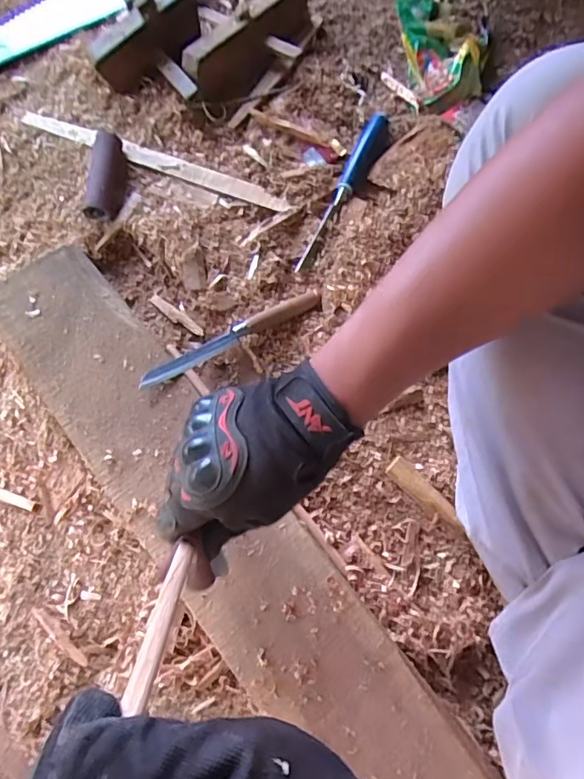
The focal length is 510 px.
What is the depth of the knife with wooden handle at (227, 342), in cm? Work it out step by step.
Edges: (139, 384), (320, 294)
Actual size across the view ≈ 20.8 cm
Size in the image = √((320 - 139)² + (384 - 294)²) = 202 px
Depth = focal length · actual size / size in the image = 510 · 20.8 / 202 = 52.5 cm
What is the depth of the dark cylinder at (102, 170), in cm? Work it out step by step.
Edges: (114, 134), (100, 219)
Actual size across the view ≈ 9.9 cm
Size in the image = √((114 - 100)² + (219 - 134)²) = 86 px
Depth = focal length · actual size / size in the image = 510 · 9.9 / 86 = 58.7 cm
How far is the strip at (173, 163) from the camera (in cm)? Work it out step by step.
Edges: (23, 114), (291, 208)
Actual size across the view ≈ 34.3 cm
Size in the image = √((291 - 23)² + (208 - 114)²) = 284 px
Depth = focal length · actual size / size in the image = 510 · 34.3 / 284 = 61.6 cm
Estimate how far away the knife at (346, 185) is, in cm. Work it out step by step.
Edges: (387, 118), (294, 272)
Actual size across the view ≈ 21.0 cm
Size in the image = √((387 - 294)² + (272 - 118)²) = 180 px
Depth = focal length · actual size / size in the image = 510 · 21.0 / 180 = 59.5 cm
